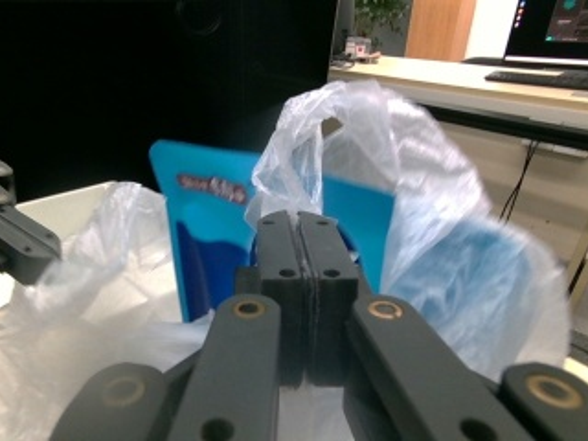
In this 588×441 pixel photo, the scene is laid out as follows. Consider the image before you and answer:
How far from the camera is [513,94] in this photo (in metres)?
1.28

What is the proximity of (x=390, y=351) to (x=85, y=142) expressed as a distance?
1.52m

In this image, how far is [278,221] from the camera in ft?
0.36

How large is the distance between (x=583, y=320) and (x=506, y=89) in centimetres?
83.4

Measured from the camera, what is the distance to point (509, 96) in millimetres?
1285

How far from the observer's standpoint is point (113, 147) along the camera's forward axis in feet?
4.69

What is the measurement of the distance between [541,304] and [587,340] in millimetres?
1577

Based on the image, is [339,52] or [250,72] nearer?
[250,72]

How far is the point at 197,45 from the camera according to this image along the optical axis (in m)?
1.57

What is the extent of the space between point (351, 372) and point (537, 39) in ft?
5.91

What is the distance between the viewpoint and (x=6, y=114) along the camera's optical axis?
113.5cm

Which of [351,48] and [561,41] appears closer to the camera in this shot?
[561,41]

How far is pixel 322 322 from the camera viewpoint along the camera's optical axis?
0.262 feet

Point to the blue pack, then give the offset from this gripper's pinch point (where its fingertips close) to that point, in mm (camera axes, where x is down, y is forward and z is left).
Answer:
[208,228], offset (-2, 106, 46)

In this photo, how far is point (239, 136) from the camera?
5.569ft

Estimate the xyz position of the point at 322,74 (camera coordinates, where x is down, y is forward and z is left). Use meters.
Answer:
(-0.503, 1.385, -0.094)

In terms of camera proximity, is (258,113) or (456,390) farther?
(258,113)

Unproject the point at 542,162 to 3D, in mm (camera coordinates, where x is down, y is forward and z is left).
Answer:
(-184, 1335, -782)
